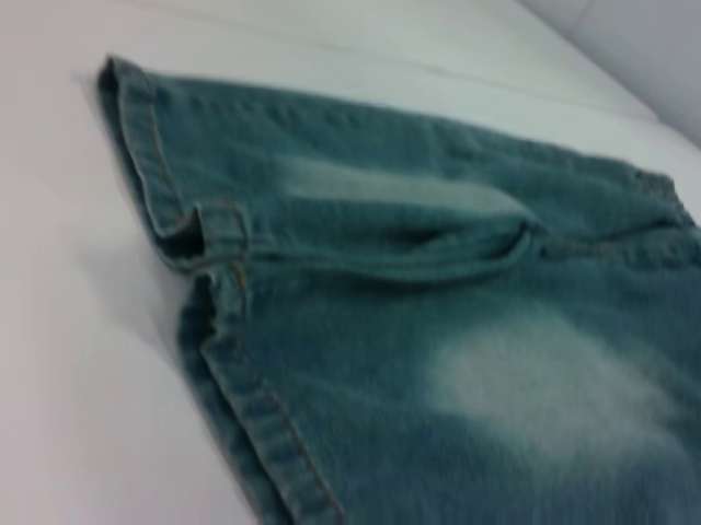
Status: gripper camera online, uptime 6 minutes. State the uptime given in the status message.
The uptime is 6 minutes.
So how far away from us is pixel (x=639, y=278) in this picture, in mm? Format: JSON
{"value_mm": 455}
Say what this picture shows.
It shows a faded blue denim garment, apparently shorts, lying on a whitish surface.
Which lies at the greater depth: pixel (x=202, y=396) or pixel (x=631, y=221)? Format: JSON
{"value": "pixel (x=631, y=221)"}
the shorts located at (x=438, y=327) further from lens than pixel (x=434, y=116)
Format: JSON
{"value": false}
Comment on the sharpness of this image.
Soft and slightly blurry.
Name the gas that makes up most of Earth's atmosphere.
Nitrogen.
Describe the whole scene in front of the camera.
A blue denim garment that looks like a pair of shorts lies on a pale, smooth surface. It has faded patches and stitched hems, and part of it runs out of view at the right and bottom. A pale grey area is visible in the top right corner.
